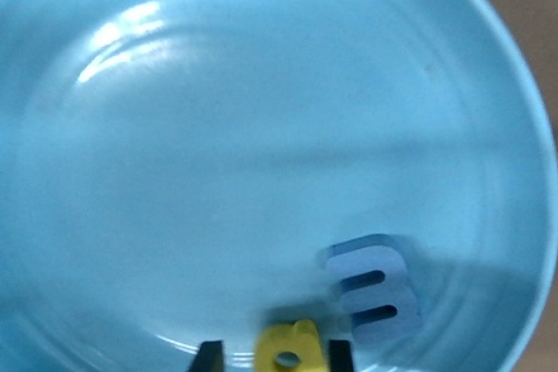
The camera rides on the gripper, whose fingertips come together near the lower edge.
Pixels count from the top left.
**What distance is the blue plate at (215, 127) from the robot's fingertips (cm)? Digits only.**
8.2

